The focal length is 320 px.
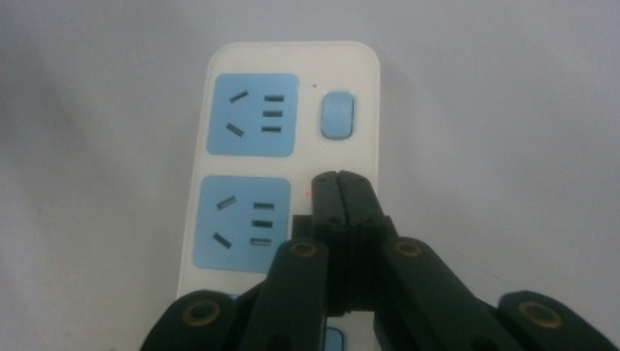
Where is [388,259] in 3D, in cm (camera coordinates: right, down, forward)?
(1.7, 1.8, 6.8)

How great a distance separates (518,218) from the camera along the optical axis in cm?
13.2

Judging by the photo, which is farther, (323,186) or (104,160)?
(104,160)

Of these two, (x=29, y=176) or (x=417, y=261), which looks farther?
(x=29, y=176)

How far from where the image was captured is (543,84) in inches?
5.57

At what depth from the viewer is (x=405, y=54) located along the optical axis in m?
0.151

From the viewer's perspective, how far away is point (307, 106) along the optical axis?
0.397 feet

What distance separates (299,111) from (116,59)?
116 mm

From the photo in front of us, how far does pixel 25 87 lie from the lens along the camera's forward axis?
17.1 centimetres

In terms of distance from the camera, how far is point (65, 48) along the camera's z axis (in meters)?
0.173

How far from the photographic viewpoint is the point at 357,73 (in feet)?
0.399

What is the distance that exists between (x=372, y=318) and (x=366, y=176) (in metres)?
0.046

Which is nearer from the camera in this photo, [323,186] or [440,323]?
[440,323]

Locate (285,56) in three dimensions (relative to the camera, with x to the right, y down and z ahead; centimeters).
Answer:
(-0.9, -4.7, 12.7)

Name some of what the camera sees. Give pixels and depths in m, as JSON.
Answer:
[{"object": "tiny red light", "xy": [315, 85], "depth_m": 0.122}, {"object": "strip", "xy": [293, 59], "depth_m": 0.126}]

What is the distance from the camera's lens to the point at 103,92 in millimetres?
165

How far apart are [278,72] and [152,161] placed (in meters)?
0.079

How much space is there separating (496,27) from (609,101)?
0.189 ft
